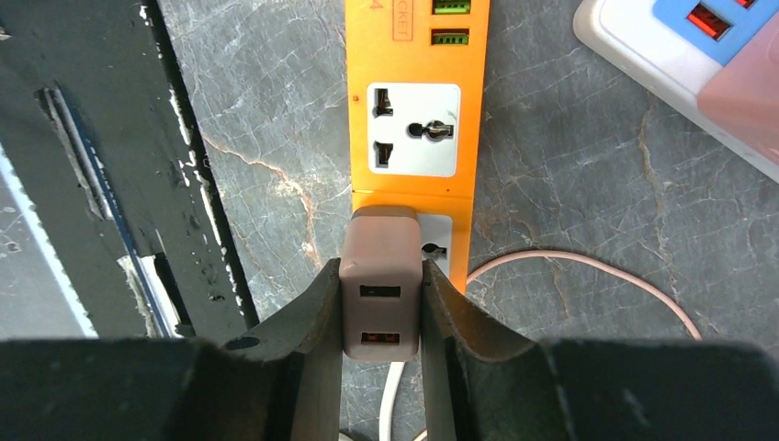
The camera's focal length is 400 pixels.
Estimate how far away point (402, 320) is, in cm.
12.4
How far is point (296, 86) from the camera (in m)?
0.179
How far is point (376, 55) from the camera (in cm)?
13.8
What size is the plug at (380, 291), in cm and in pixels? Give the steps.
Physical span ≈ 5.4 cm
Edge pixels: (380, 207), (380, 360)
Apparent span = 360 - 207 = 153 px
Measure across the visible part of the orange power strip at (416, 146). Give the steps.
Physical span ≈ 4.7 cm
Edge pixels: (351, 146), (477, 146)
Apparent span = 477 - 351 = 126 px
